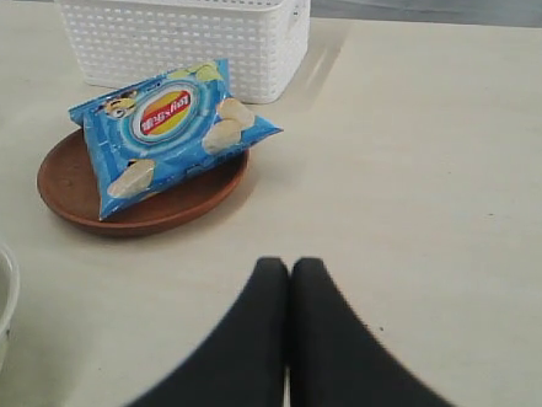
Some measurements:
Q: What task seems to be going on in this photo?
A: Moving a chips bag onto or off a plate
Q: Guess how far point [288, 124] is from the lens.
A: approx. 19.6 inches
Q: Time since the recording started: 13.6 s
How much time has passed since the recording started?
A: 13.6 seconds
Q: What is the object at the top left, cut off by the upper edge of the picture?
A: It is a white basket with a pattern of small holes.
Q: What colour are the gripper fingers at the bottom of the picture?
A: Black
